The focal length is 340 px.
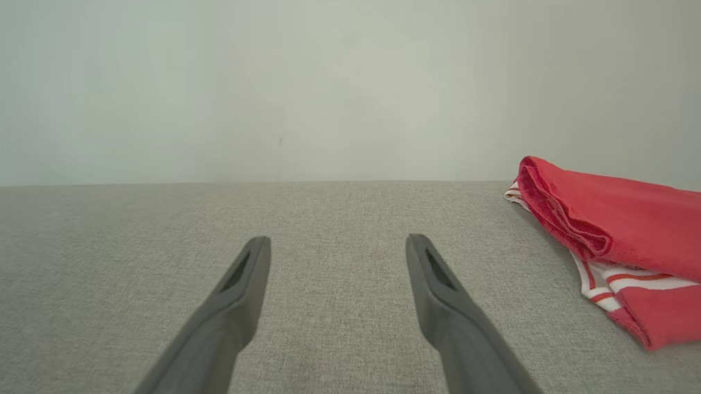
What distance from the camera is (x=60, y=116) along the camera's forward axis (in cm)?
54.2

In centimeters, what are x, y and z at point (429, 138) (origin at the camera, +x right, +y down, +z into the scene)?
(11.9, -8.9, 52.2)

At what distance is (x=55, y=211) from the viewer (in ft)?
1.055

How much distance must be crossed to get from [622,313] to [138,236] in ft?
1.090

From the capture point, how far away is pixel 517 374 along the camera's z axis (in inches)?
2.46

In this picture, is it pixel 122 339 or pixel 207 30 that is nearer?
pixel 122 339

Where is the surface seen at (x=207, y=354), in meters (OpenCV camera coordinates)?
(-0.029, 0.032, 0.067)

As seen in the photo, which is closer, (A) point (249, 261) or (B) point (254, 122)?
(A) point (249, 261)

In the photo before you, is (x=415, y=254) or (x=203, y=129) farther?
(x=203, y=129)

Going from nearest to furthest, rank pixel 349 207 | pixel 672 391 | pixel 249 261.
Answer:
1. pixel 249 261
2. pixel 672 391
3. pixel 349 207

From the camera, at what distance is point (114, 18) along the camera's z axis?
47.3 centimetres

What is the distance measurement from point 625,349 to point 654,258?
59mm

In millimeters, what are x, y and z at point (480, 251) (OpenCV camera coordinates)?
(93, 39, 243)

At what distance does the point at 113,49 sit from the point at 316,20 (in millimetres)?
303

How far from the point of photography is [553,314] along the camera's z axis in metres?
0.190

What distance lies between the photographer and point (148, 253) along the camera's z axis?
247mm

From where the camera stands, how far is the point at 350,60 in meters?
0.481

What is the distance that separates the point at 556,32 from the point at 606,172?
23.2cm

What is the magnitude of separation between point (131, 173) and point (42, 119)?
16.2 cm

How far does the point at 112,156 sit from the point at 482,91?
0.599m

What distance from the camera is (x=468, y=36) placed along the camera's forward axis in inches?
18.05

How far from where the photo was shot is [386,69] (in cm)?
48.3

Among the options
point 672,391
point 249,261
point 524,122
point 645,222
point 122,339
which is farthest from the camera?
point 524,122
